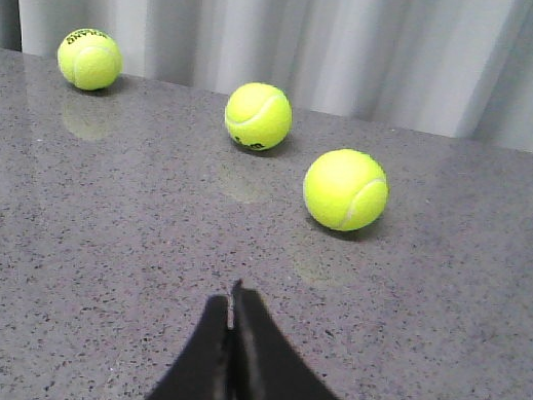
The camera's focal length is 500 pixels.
The tennis ball near (345, 183) measures 6.6 cm across.
The camera is separated from the tennis ball near (345, 183) by 39.0 cm.
